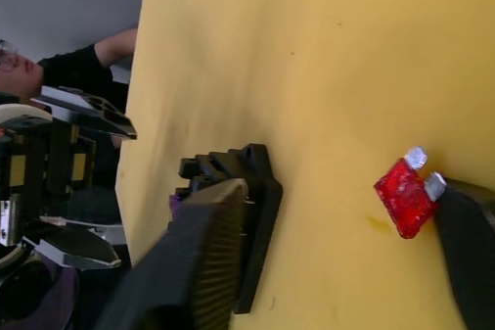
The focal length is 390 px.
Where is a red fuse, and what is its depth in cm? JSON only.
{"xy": [407, 198], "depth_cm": 9.6}
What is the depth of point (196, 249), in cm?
6.7
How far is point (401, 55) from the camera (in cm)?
10.9
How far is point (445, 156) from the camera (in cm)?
9.5
